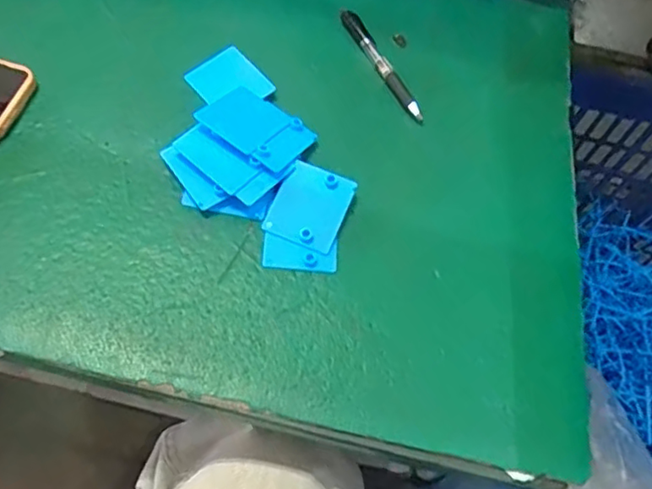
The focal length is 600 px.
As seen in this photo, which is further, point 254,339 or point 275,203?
point 275,203

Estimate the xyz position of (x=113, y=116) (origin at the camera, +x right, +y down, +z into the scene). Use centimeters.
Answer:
(-16.7, -10.0, 46.4)

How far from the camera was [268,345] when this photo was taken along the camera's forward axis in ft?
1.301

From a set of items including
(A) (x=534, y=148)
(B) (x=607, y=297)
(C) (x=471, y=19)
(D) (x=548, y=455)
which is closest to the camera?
(D) (x=548, y=455)

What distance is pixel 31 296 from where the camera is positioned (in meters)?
0.386

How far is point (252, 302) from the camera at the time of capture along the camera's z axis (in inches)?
16.10

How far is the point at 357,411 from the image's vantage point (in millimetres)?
383

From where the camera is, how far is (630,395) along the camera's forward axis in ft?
3.112

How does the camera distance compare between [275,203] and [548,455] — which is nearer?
[548,455]

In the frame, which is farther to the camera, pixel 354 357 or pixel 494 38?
pixel 494 38

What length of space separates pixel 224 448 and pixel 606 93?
0.805m

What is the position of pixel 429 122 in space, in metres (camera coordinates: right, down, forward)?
(0.086, -0.102, 0.510)

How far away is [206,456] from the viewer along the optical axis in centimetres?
44.9

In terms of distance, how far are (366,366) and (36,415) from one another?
871mm

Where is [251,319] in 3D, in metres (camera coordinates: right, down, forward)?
(-0.051, 0.050, 0.403)

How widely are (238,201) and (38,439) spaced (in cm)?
84.0

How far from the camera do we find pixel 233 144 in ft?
1.435

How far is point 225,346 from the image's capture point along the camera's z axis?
1.282 ft

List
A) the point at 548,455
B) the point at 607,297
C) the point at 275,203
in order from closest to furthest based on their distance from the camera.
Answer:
the point at 548,455 < the point at 275,203 < the point at 607,297

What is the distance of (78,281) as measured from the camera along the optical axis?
396 mm

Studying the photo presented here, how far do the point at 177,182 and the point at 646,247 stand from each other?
0.903 meters

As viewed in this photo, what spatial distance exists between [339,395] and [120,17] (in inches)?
15.19

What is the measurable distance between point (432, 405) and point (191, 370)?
0.156m
